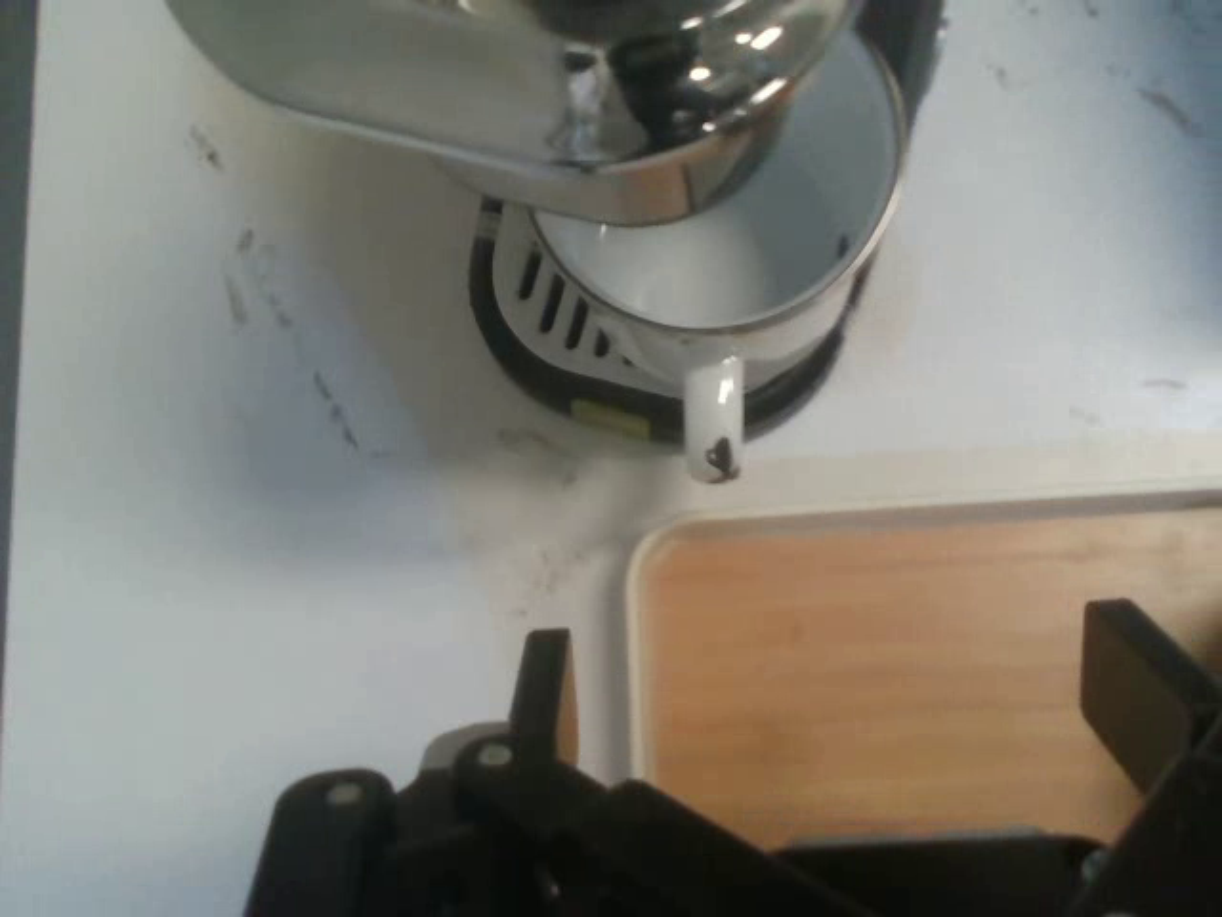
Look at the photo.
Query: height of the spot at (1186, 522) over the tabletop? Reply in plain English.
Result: Its height is 0 mm.
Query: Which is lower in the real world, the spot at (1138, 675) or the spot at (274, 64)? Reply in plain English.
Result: The spot at (1138, 675) is lower.
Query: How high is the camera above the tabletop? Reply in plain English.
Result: The camera is at 342 mm.
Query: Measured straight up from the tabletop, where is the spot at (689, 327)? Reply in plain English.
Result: Its height is 97 mm.
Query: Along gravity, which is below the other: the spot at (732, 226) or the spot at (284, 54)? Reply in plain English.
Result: The spot at (732, 226) is lower.
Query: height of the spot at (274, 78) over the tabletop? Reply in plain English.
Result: It's 217 mm up.
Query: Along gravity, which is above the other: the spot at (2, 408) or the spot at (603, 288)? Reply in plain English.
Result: The spot at (603, 288) is higher.
